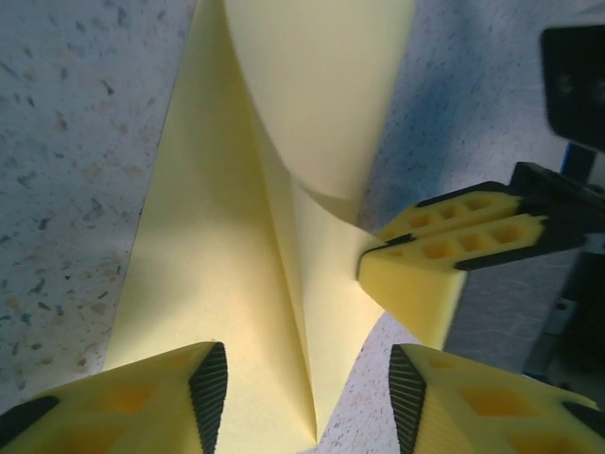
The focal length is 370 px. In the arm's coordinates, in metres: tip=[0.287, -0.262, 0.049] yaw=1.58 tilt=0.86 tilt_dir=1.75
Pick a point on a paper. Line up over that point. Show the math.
Paper: at (244, 265)
Going straight down, the gripper lands at: (216, 306)
Gap right in the image ≈ 0.012 m
Gap up in the image ≈ 0.010 m
Image right, in the arm's axes = (cos(yaw), sin(yaw)) = (cos(1.58), sin(1.58)) = (-0.009, 1.000)
Image up, in the arm's axes = (-sin(yaw), cos(yaw)) = (-1.000, -0.009)
Move = gap right · image right + gap up · image up = 0.012 · (-0.009, 1.000) + 0.010 · (-1.000, -0.009) = (-0.010, 0.012) m
Goal = tip + move = (0.287, -0.262) + (-0.010, 0.012) = (0.277, -0.250) m
Length of the move = √((-0.010)² + 0.012²) = 0.016 m
Lined up before the move (within 0.02 m)? 0.016 < 0.02, so yes
